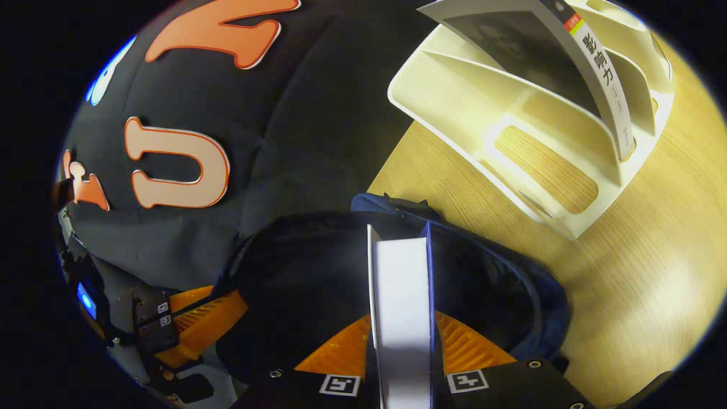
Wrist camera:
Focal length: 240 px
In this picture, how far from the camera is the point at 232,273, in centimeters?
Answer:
Looks like 16.5 cm.
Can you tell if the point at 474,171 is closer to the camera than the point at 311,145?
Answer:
Yes.
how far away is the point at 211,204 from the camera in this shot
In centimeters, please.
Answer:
That's 49.6 cm.
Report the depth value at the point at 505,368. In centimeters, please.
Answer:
It's roughly 5.4 cm from the lens.
